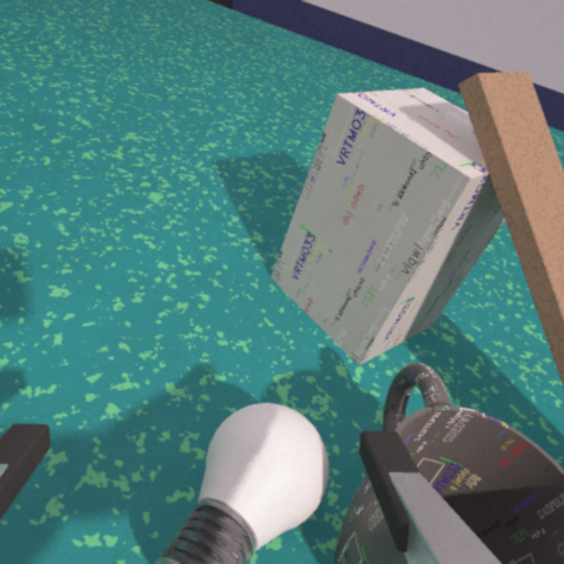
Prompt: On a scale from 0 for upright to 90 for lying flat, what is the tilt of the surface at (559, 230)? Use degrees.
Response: roughly 52°

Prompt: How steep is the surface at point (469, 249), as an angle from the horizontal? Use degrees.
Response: roughly 90°

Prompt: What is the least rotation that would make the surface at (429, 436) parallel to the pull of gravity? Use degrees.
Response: roughly 2°

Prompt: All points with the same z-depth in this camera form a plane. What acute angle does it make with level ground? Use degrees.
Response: roughly 52°

